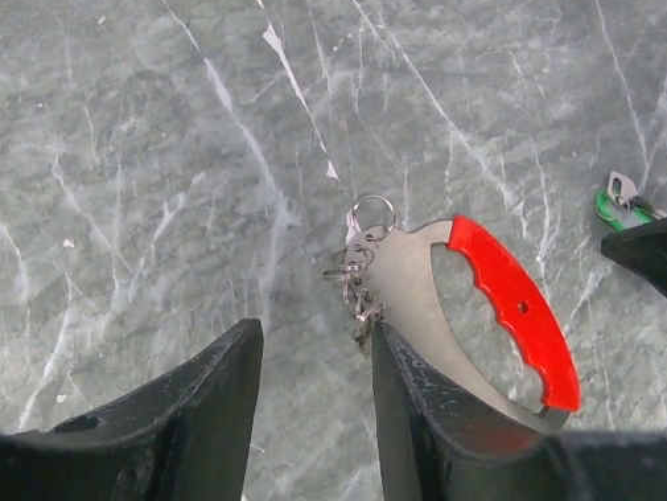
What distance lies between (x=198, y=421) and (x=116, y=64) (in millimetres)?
239

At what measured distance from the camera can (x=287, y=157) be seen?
273mm

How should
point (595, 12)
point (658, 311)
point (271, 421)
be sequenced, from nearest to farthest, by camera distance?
point (271, 421) → point (658, 311) → point (595, 12)

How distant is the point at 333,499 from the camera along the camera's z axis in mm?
230

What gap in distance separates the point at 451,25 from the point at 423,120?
0.071m

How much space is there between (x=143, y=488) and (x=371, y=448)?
0.191 metres

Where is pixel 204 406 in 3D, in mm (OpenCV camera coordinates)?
(-23, 27, 89)

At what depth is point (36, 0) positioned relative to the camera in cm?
27.0

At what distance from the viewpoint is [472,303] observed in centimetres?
27.1

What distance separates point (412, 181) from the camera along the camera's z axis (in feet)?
0.932

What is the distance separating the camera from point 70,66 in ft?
0.864

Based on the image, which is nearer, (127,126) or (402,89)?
(127,126)

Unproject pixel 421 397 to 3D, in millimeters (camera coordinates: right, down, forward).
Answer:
(16, 27, 92)

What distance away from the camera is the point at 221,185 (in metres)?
0.262

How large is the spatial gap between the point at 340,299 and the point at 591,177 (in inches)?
6.83

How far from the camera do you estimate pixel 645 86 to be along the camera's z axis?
33.8cm

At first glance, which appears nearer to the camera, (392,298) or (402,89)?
(392,298)

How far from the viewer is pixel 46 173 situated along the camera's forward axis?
24.6 centimetres

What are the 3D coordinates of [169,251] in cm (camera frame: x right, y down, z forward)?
(-7.8, 0.1, 24.7)

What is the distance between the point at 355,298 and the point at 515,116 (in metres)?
0.152

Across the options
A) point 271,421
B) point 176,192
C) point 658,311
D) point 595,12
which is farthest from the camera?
point 595,12

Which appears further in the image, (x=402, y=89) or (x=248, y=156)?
(x=402, y=89)

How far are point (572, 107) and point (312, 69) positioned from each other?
16.3 cm
